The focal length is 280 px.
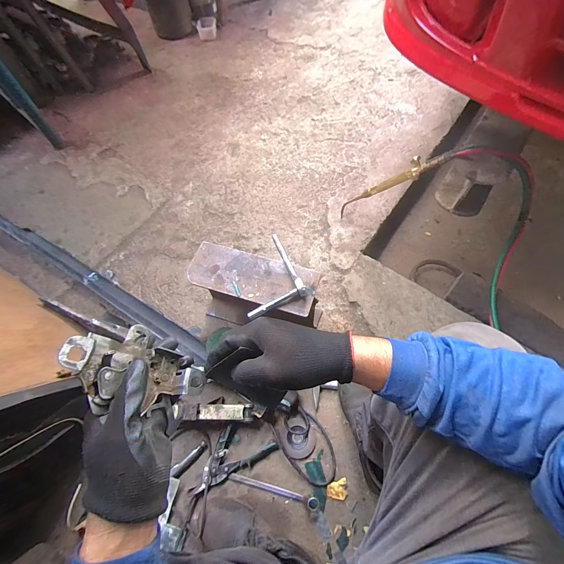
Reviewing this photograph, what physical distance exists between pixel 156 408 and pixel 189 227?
2.916 feet

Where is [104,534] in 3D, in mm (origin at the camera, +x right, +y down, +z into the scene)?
(-146, 207, 234)

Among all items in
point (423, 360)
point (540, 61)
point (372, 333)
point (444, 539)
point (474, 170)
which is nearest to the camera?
point (423, 360)

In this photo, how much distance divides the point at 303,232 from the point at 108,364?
0.859 m

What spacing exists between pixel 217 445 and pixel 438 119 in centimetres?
157.8

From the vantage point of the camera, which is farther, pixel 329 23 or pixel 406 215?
pixel 329 23

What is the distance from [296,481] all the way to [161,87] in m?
1.858

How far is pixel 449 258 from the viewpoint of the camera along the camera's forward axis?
1.124 m

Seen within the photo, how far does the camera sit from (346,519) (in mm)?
679

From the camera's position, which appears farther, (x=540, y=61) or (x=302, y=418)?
(x=302, y=418)

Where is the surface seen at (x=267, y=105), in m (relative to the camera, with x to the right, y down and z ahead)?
(-0.072, -0.869, 1.400)

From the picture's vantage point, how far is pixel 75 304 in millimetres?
964

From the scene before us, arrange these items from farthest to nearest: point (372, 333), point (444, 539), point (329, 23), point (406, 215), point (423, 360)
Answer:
point (329, 23)
point (406, 215)
point (372, 333)
point (444, 539)
point (423, 360)

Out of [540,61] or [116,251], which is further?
[116,251]

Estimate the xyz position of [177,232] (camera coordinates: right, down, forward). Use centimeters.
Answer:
(-40.1, -19.0, 109.5)

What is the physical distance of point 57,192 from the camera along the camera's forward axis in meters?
1.217

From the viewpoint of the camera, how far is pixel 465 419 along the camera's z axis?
278mm

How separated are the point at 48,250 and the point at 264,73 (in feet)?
4.435

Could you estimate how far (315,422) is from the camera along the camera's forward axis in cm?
77.2

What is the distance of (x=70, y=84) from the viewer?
1.526m

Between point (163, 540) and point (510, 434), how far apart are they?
0.748 m

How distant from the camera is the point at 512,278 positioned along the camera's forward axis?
41.93 inches

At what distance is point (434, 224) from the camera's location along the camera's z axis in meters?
1.195
